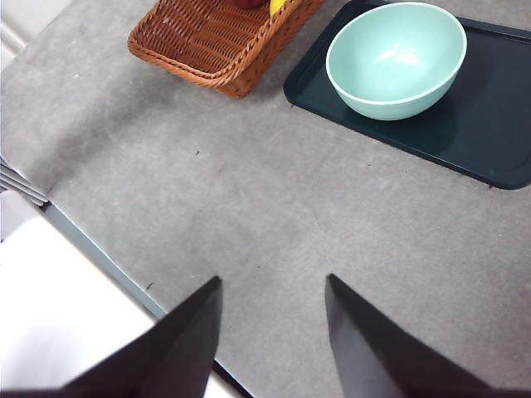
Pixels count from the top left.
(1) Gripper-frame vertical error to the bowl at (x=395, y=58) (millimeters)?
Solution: 66 millimeters up
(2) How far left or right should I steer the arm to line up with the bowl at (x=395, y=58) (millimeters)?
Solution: 127 millimeters right
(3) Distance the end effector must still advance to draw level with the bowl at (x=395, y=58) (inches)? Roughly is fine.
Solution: 12 inches
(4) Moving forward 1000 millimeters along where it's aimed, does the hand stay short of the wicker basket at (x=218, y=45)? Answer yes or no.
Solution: No
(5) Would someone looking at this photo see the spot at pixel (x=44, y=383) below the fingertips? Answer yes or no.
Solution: Yes
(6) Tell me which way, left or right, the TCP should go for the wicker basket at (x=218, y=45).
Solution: Left
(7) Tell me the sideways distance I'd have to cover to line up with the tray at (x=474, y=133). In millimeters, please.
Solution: 181 millimeters right
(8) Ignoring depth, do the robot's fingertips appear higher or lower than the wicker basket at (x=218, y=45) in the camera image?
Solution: Lower
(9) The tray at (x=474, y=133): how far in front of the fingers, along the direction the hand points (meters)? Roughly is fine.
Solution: 0.23 meters
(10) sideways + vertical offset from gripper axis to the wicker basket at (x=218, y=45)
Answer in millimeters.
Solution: 71 millimeters left and 81 millimeters up
